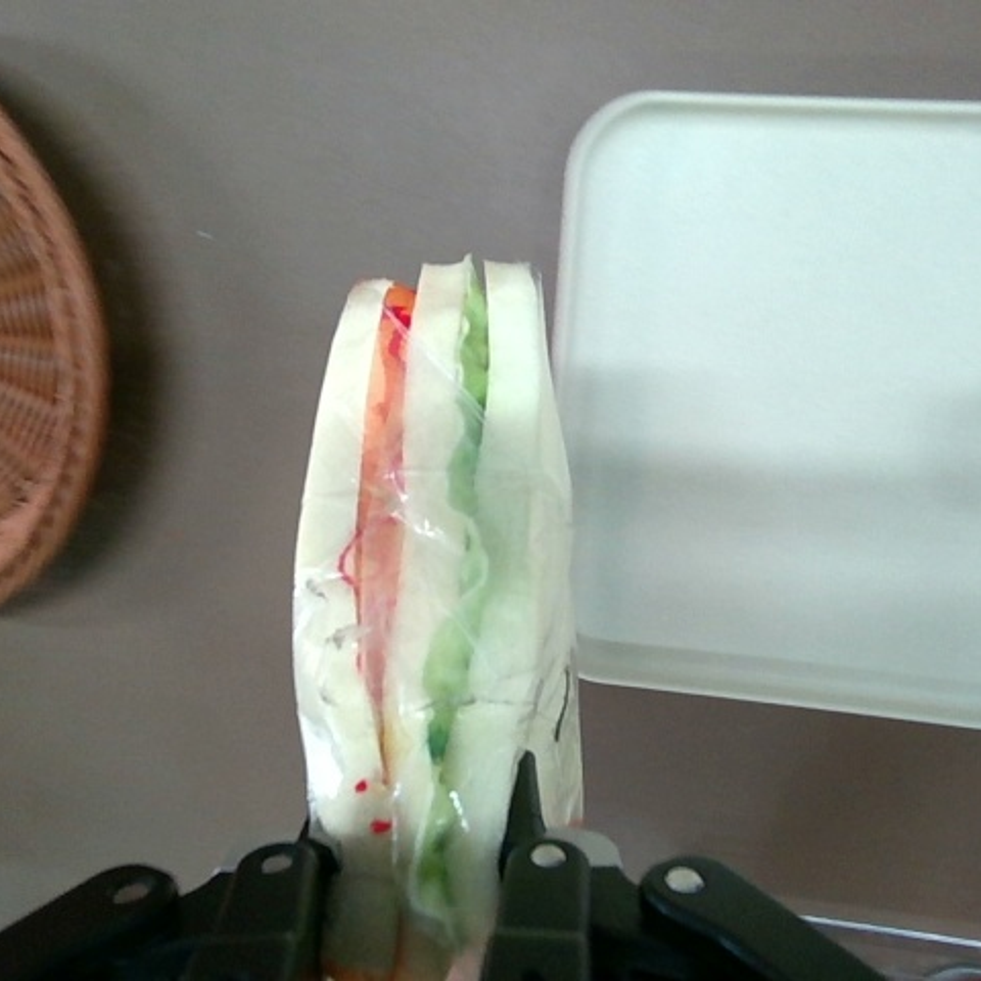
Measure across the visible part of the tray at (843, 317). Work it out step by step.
Real span: about 26.8 cm
Opposite edges: (837, 707), (857, 100)
Span in pixels = sqrt((857 - 837)^2 + (707 - 100)^2) = 607 px
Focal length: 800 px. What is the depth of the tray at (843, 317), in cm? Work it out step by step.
Depth = focal length * real span / span in pixels = 800 * 26.8 / 607 = 35.3 cm
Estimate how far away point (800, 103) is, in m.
0.312
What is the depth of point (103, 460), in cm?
41.0
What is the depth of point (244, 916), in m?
0.098
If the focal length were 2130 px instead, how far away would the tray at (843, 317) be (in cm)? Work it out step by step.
Depth = focal length * real span / span in pixels = 2130 * 26.8 / 607 = 94.0 cm
